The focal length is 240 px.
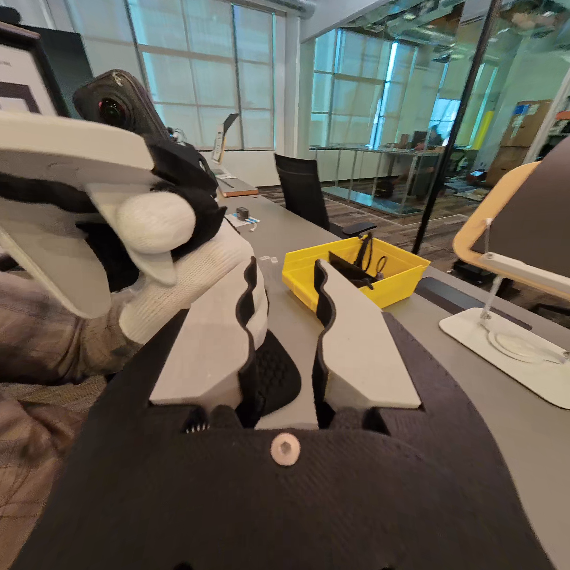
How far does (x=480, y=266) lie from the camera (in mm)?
452

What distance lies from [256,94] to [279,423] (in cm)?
573.0

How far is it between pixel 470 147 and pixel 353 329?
6.787 m

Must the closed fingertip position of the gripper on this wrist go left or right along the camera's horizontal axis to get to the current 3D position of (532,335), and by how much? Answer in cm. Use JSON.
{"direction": "right", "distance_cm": 52.0}

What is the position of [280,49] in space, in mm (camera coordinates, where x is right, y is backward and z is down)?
(-84, -4343, -4273)

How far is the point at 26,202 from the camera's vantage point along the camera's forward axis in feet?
0.281

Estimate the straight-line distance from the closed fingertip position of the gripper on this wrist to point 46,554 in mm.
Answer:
134

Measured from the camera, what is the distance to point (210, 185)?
13.8cm

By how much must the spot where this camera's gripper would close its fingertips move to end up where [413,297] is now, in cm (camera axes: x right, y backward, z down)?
(33.9, -47.6, 4.7)

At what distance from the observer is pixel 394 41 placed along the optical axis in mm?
4712

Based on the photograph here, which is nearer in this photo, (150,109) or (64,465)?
(64,465)

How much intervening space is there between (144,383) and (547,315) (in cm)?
256.7

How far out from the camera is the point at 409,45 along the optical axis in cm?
485.9

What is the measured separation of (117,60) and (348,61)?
4.046 meters

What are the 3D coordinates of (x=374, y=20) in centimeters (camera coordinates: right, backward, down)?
(143.6, -384.9, -426.4)

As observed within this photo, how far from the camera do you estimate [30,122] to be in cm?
6.2

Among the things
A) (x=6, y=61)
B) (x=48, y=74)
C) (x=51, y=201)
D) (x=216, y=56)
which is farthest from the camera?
(x=216, y=56)

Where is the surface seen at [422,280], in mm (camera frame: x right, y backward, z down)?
(404, -705, -14)

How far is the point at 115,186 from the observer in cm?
9.0

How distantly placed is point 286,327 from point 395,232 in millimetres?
3149

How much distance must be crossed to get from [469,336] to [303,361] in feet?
1.176

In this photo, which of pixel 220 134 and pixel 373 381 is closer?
pixel 373 381

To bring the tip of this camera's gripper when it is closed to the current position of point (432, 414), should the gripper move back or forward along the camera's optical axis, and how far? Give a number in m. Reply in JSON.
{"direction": "back", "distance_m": 0.093}

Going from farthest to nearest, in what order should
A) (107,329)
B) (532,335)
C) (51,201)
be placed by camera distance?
(532,335) > (107,329) > (51,201)

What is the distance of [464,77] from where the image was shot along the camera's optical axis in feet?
14.070

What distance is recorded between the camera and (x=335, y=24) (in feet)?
11.427

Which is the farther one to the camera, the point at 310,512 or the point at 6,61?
the point at 6,61
